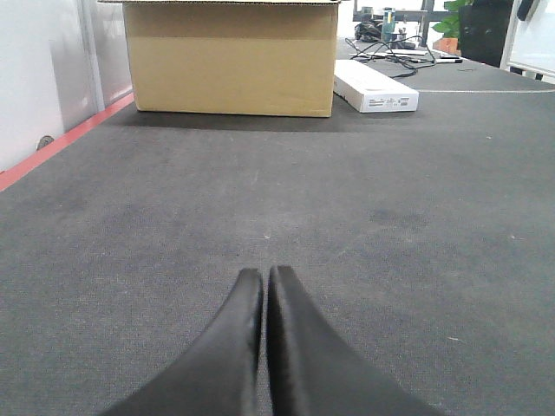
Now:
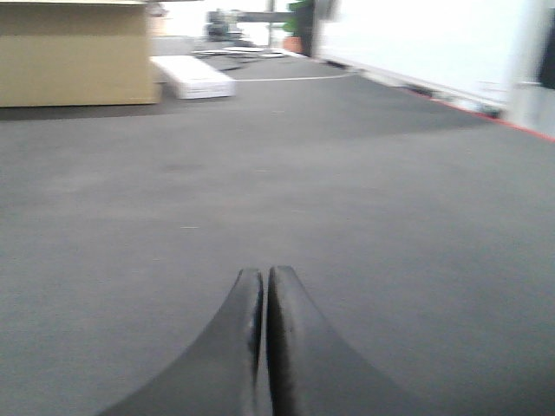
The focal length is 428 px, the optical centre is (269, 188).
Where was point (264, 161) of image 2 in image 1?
[509, 219]
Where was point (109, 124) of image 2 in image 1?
[287, 141]
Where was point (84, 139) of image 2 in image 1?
[264, 159]
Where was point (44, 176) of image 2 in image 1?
[230, 210]
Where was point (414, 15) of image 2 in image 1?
out of view
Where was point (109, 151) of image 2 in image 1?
[296, 180]
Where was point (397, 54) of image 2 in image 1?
out of view
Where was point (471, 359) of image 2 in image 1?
out of view
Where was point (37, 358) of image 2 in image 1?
out of view
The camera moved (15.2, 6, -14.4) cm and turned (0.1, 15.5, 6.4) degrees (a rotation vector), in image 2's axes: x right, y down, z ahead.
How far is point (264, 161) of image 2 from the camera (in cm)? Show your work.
Same point in image 1: (509, 219)
Lens distortion: small
With the camera's turn undone = (509, 219) rotated by (-0.1, -15.5, -6.4) degrees = (376, 198)
Parallax in x = 376 - 264 = 112 px
Pixels from centre = 376 - 269 = 107 px
Depth = (focal length · move right - pixels from centre · move ahead) / parallax = (428 · 15.2 - 107 · (-14.4)) / 112 = (6505.6 - (-1540.8)) / 112 = 8046.4 / 112 = 71.8 cm
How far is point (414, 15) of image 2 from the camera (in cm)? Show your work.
Same point in image 1: out of view, so can't triangulate
Estimated depth ≈ 138.2 cm
